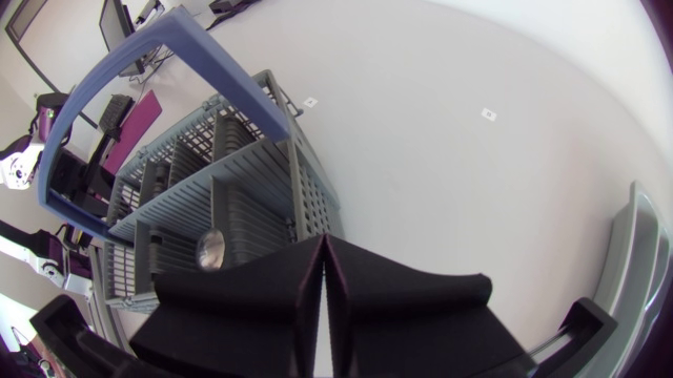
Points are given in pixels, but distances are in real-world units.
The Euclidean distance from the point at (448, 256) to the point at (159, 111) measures 65.9 cm.
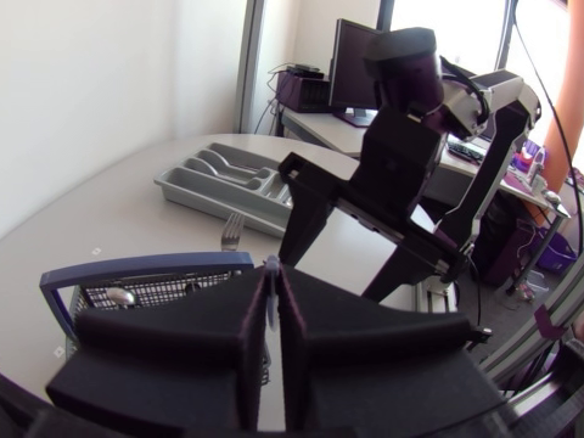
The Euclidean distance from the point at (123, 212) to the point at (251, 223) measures 31.1 cm.
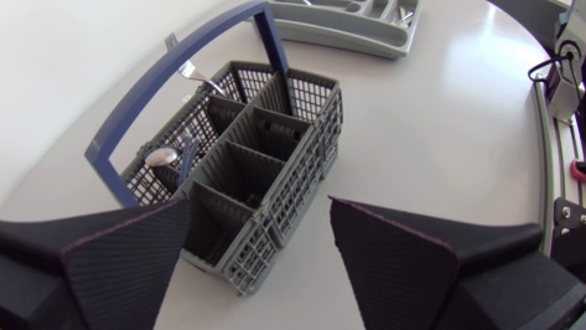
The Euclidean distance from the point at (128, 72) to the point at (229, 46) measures 29.0 cm.
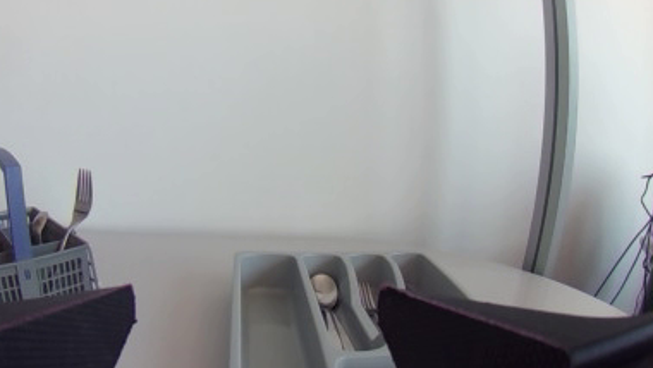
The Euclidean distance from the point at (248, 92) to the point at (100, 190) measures 37.9 cm.
